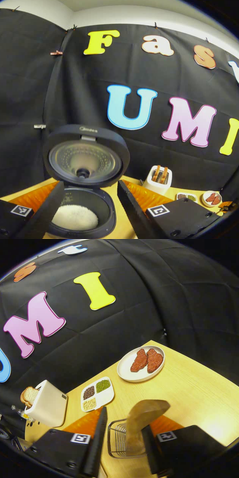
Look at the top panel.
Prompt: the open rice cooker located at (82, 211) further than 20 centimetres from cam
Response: Yep

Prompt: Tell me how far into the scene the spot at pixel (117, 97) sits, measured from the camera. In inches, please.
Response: The depth is 32.2 inches.

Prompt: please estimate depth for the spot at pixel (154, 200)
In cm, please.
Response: Around 8.6 centimetres.

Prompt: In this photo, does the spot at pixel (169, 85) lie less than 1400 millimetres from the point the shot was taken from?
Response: Yep

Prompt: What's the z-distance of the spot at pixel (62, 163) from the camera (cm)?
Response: Its depth is about 30.4 centimetres.

